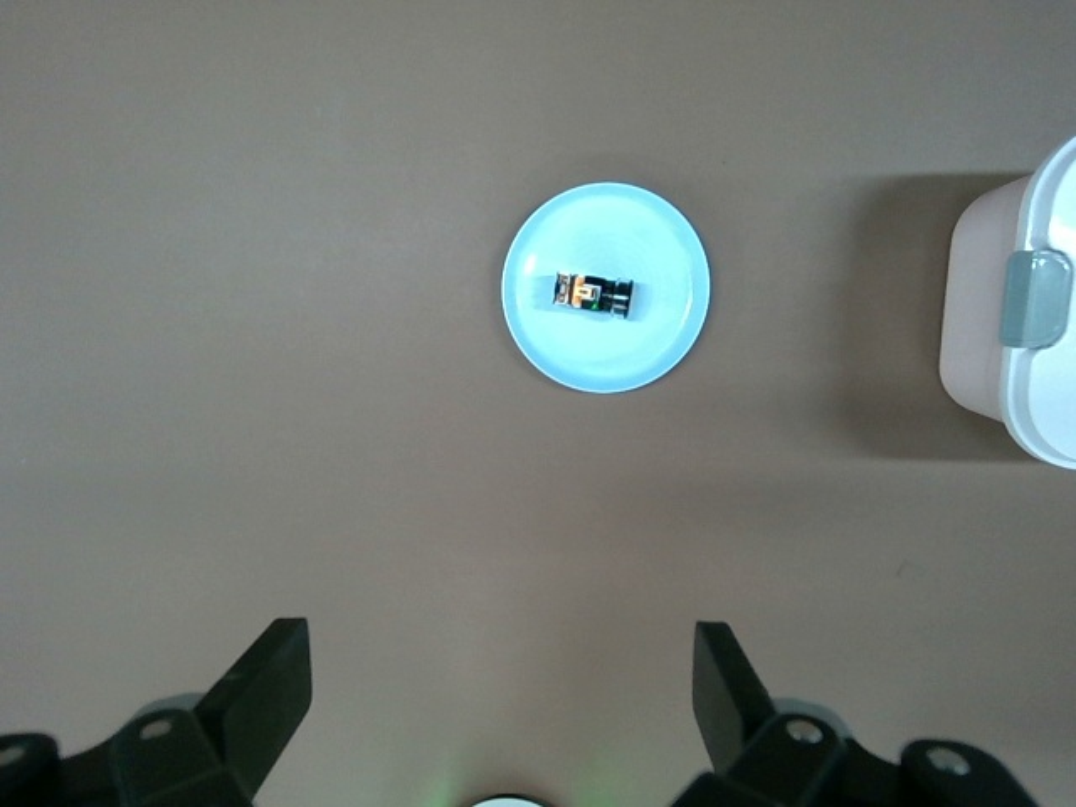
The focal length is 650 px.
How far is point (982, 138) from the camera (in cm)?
56.4
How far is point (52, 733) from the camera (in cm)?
70.6
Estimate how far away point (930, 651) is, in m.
0.64
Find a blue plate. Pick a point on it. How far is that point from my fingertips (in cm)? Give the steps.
Where the fingertips would meet: pixel (502, 657), depth ≈ 16.4 cm
Blue plate: pixel (611, 231), depth ≈ 58.3 cm
Forward = object depth − fingertip depth = 58.3 − 16.4 = 41.9 cm
Right of the fingertips ≈ 7.1 cm
Down from the fingertips ≈ -22.3 cm
Straight-line distance = √(forward² + right² + down²) = √(41.9² + 7.1² + (-22.3)²) = 48.0 cm
